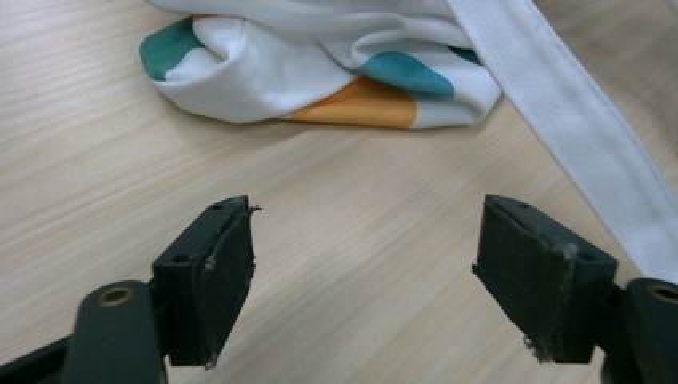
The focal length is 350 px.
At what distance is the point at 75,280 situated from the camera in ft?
0.409

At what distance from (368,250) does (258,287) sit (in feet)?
0.158

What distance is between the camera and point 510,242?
8.3cm

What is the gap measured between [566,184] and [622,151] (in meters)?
0.078

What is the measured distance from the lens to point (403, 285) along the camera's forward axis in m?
0.143

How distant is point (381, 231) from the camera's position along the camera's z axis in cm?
15.6

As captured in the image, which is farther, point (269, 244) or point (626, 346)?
point (269, 244)

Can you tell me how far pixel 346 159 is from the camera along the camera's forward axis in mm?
176

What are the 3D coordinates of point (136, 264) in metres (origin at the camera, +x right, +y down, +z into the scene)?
(-0.077, 0.028, 0.131)

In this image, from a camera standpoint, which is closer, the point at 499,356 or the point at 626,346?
the point at 626,346

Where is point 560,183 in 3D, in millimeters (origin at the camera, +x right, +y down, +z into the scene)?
(123, -5, 192)

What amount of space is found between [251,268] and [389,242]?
0.073m

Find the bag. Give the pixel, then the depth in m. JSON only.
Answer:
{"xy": [320, 72], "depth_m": 0.181}

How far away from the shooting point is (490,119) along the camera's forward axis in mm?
213

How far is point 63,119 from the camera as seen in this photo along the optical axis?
0.164m

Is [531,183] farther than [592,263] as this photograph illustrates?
Yes

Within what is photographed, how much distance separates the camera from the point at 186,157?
0.162m

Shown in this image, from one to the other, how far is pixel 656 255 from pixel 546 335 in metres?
0.096
